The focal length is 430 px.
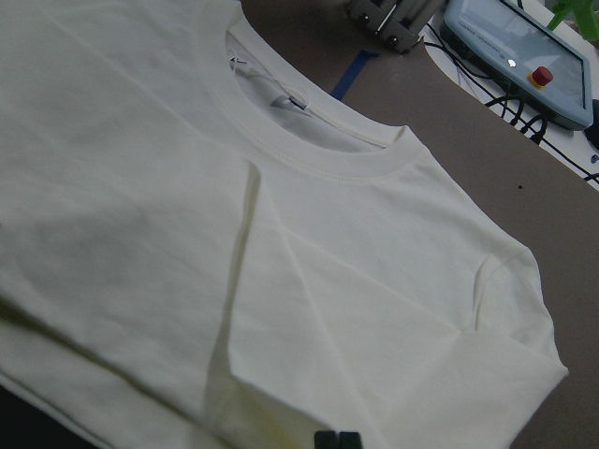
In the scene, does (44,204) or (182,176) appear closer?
(44,204)

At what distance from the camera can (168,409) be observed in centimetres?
19.3

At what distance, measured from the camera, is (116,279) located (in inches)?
8.15

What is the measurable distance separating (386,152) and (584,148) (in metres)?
0.552

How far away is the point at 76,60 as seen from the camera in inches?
10.03

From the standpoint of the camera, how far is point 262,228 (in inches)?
10.04

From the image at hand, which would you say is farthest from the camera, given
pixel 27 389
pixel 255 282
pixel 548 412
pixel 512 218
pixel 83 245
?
pixel 512 218

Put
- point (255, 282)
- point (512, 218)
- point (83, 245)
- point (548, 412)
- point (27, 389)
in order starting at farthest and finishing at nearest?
point (512, 218)
point (548, 412)
point (255, 282)
point (83, 245)
point (27, 389)

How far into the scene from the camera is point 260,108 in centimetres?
30.1

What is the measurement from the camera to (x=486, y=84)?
66.6cm

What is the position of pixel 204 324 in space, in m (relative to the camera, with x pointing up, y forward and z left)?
(-0.050, 0.215, 0.048)

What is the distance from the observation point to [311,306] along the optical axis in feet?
0.808

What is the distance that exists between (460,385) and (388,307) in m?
0.065

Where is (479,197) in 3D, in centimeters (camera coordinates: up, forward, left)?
(2.1, 36.4, -15.0)

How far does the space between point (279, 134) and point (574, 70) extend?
0.716 metres

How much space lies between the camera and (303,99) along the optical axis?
323 millimetres

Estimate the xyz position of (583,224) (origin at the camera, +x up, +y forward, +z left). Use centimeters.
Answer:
(-0.1, 41.3, -27.0)

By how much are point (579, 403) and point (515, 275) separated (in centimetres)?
9.8

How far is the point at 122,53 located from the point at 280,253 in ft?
0.527

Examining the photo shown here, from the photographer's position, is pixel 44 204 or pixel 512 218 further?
pixel 512 218

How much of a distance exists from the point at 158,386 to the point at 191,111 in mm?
165

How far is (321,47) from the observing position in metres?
0.364

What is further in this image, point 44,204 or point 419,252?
point 419,252
